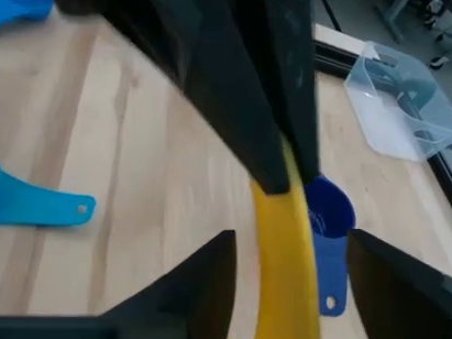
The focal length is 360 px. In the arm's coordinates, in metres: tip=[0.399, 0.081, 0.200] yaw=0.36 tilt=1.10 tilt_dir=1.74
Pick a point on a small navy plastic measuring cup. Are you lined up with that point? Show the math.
Small navy plastic measuring cup: at (331, 209)
Spot straight below the gripper: below the picture
Gap right in the picture: about 0.128 m
Gap up in the picture: about 0.153 m
Picture right, in the arm's axes = (cos(yaw), sin(yaw)) = (cos(0.36), sin(0.36)) = (0.936, 0.352)
Picture up, in the arm's axes = (-sin(yaw), cos(yaw)) = (-0.352, 0.936)
Move = gap right * picture right + gap up * picture up = 0.128 * (0.936, 0.352) + 0.153 * (-0.352, 0.936) = (0.066, 0.188) m
New position = tip + move = (0.399, 0.081) + (0.066, 0.188) = (0.465, 0.269) m
Distance to move = sqrt(0.066^2 + 0.188^2) = 0.199 m
Lined up (within 0.02 m)? 0.199 >= 0.02, so no
